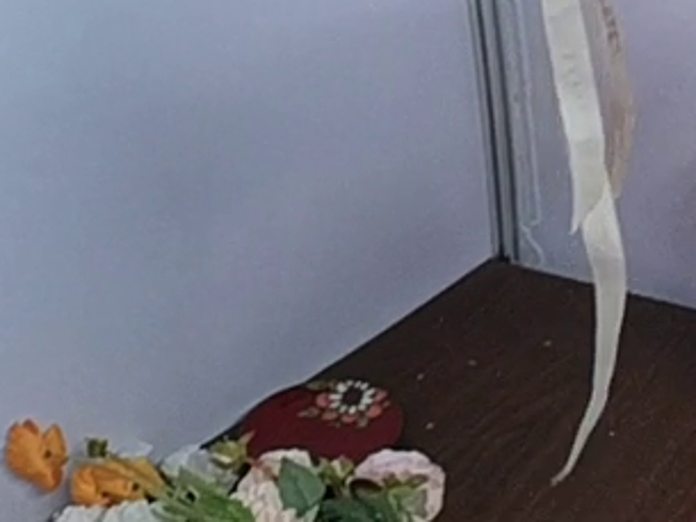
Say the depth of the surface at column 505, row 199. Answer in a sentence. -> Along the camera's viewing axis, the surface at column 505, row 199 is 1.036 metres out.
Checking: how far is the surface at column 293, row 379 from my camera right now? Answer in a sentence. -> In this image, the depth of the surface at column 293, row 379 is roughly 0.833 metres.
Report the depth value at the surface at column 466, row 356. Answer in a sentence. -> The z-distance from the camera to the surface at column 466, row 356 is 0.826 metres.
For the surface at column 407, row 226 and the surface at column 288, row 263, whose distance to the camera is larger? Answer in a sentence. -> Of the surface at column 407, row 226 and the surface at column 288, row 263, the more distant from the viewpoint is the surface at column 407, row 226.
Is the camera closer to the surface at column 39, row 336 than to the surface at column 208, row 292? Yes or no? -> Yes
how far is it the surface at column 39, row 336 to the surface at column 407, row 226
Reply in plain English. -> Straight-line distance, the surface at column 39, row 336 to the surface at column 407, row 226: 0.463 metres.
